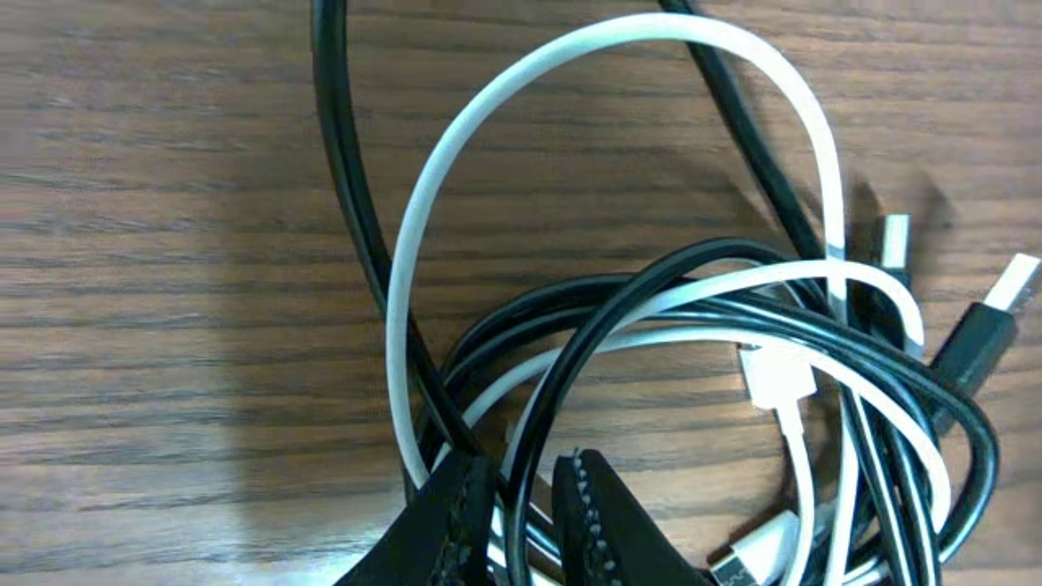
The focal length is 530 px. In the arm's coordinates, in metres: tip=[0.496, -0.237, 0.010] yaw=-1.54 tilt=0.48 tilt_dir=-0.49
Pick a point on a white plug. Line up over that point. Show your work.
White plug: pixel (780, 383)
Spot straight below the gripper: (516, 475)
Error right in the image ≈ 0.063 m
Error up in the image ≈ 0.013 m
Image right, in the arm's axes = (cos(yaw), sin(yaw)) = (cos(-1.54), sin(-1.54)) = (0.031, -1.000)
Image up, in the arm's axes = (-sin(yaw), cos(yaw)) = (1.000, 0.031)
Move = error right * image right + error up * image up = 0.063 * (0.031, -1.000) + 0.013 * (1.000, 0.031) = (0.015, -0.063) m
New position = tip + move = (0.496, -0.237) + (0.015, -0.063) = (0.511, -0.300) m
Distance to move = sqrt(0.015^2 + (-0.063)^2) = 0.065 m
Lined up already (within 0.02 m)? 0.065 >= 0.02, so no
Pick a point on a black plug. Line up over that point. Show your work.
Black plug: pixel (976, 332)
Spot straight below the gripper: (516, 475)
Error right in the image ≈ 0.105 m
Error up in the image ≈ 0.025 m
Image right, in the arm's axes = (cos(yaw), sin(yaw)) = (cos(-1.54), sin(-1.54)) = (0.031, -1.000)
Image up, in the arm's axes = (-sin(yaw), cos(yaw)) = (1.000, 0.031)
Move = error right * image right + error up * image up = 0.105 * (0.031, -1.000) + 0.025 * (1.000, 0.031) = (0.028, -0.104) m
New position = tip + move = (0.496, -0.237) + (0.028, -0.104) = (0.524, -0.341) m
Distance to move = sqrt(0.028^2 + (-0.104)^2) = 0.108 m
Lined up already (within 0.02 m)? 0.108 >= 0.02, so no
